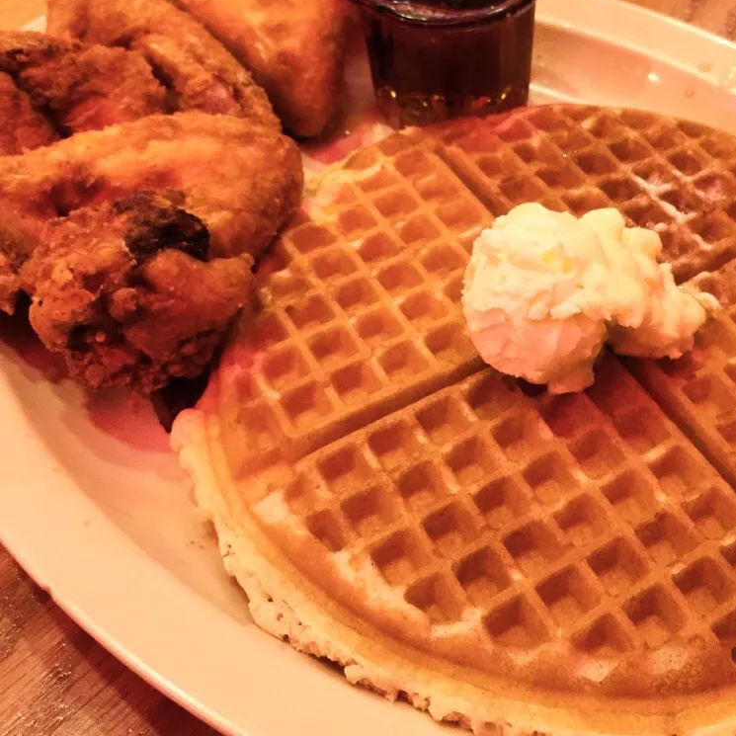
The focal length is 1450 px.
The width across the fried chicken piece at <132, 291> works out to five centimetres.
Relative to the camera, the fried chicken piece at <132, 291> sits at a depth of thirty-one centimetres.
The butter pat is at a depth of thirty-one centimetres.
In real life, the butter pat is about six centimetres long.
